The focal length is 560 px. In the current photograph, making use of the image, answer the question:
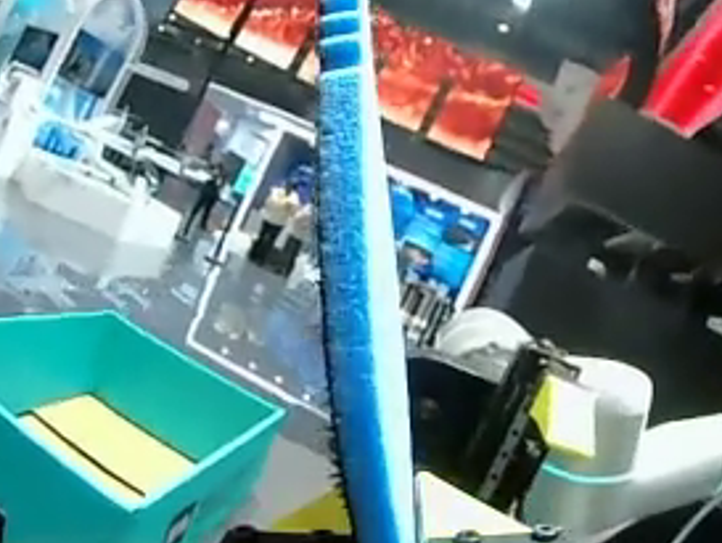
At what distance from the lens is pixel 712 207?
7.488 feet

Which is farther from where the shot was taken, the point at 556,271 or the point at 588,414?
the point at 556,271

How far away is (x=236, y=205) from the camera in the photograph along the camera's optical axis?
626.9cm

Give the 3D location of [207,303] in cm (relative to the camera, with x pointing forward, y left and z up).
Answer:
(536.8, 151.2, -30.7)

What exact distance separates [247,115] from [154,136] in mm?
1155

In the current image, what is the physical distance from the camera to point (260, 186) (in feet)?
20.686

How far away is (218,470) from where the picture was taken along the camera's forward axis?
0.528 metres

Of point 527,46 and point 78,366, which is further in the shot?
point 527,46

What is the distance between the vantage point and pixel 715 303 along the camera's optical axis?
2570 mm

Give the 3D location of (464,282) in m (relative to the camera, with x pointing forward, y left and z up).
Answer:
(6.085, -1.128, -0.116)

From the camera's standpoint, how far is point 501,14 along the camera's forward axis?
5881 mm

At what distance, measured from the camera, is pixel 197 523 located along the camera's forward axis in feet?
1.725

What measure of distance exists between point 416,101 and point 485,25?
1278 millimetres

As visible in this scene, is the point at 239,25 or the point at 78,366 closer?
the point at 78,366

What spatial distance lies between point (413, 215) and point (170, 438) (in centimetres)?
557.5

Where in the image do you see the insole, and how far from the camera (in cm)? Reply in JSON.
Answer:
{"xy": [355, 250], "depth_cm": 6.8}

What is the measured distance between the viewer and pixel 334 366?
0.225 ft

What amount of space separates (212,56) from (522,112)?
12.221 feet
